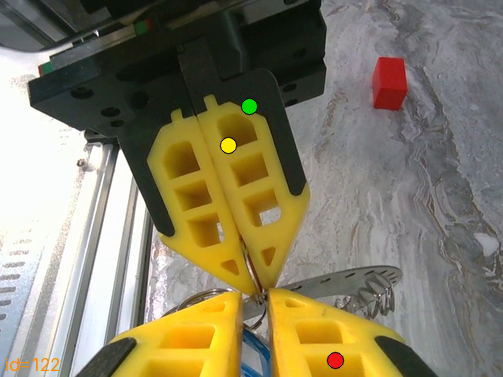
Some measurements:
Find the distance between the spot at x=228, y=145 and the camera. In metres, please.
The estimated depth of the spot at x=228, y=145 from the camera is 0.096 metres.

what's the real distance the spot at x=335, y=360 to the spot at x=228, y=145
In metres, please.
A straight line from the spot at x=335, y=360 to the spot at x=228, y=145 would be 0.064 metres long.

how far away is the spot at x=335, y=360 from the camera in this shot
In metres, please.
The camera sees the spot at x=335, y=360 at a depth of 0.059 metres.

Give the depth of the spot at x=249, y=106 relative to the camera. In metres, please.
From the viewpoint of this photo, the spot at x=249, y=106 is 0.090 metres away.

